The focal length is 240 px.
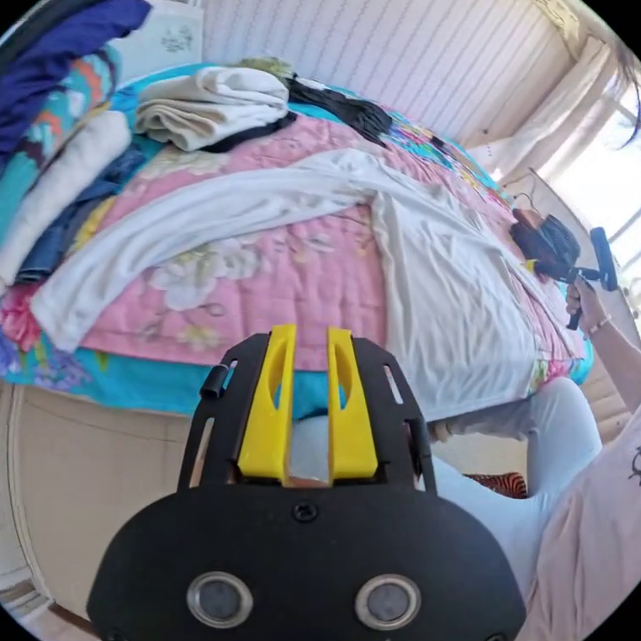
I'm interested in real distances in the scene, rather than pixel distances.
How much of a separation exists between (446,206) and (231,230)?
27.15 inches

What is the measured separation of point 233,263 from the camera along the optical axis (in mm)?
296

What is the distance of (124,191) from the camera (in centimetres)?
29.4

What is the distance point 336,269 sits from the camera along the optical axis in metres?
0.352

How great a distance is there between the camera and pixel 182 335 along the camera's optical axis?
25.2 cm

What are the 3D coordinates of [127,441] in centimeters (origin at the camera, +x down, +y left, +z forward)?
(43.4, 69.7, 61.4)

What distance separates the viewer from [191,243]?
10.84 inches

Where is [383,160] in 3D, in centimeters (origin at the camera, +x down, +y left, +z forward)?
(-54.1, -21.3, 68.0)

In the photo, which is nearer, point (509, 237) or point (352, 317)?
point (352, 317)

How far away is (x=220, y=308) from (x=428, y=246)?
0.419m

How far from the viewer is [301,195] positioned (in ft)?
1.280

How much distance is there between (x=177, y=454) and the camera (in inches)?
26.31

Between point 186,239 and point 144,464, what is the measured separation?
0.837 metres

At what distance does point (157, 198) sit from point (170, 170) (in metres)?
0.107

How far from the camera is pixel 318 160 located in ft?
1.615

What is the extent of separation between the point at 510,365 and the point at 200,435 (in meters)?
0.593

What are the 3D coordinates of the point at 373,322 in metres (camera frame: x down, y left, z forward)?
(0.003, -0.076, 0.335)

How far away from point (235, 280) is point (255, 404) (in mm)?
243

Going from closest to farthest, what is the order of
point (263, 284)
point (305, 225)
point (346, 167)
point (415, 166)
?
1. point (263, 284)
2. point (305, 225)
3. point (346, 167)
4. point (415, 166)

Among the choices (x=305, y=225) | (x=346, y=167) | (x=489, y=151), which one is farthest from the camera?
(x=489, y=151)

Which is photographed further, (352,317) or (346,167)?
(346,167)

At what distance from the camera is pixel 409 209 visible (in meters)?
0.509
